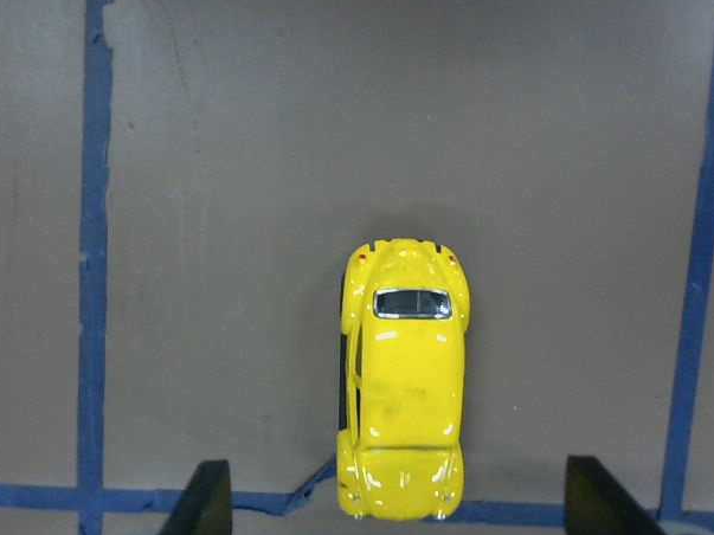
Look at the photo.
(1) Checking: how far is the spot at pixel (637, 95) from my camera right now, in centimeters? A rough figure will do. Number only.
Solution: 21
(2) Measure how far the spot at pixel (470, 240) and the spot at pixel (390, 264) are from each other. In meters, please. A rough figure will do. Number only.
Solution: 0.04
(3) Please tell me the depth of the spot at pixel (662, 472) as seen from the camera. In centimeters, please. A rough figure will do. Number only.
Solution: 23
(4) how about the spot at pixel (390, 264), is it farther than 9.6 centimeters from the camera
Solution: yes
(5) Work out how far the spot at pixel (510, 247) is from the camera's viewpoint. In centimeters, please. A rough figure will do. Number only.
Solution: 22
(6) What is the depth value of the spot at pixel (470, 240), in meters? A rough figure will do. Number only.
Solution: 0.22
